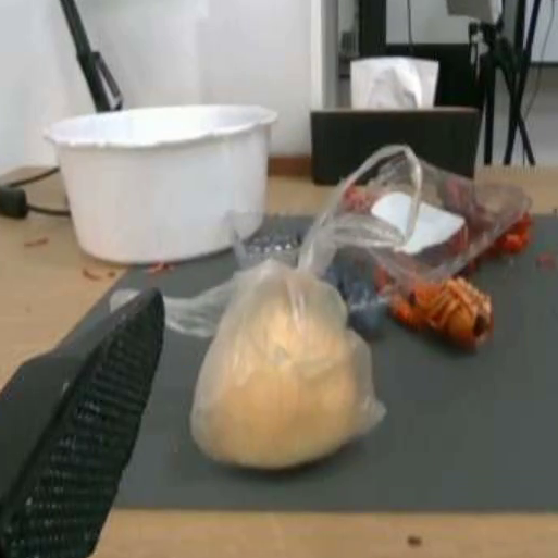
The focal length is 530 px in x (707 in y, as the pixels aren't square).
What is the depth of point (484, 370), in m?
0.336
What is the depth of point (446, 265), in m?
0.367
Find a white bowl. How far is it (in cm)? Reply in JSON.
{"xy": [153, 176], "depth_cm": 45.8}
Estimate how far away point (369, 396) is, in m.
0.264
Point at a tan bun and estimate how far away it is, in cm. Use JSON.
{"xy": [281, 396], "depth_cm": 24.0}
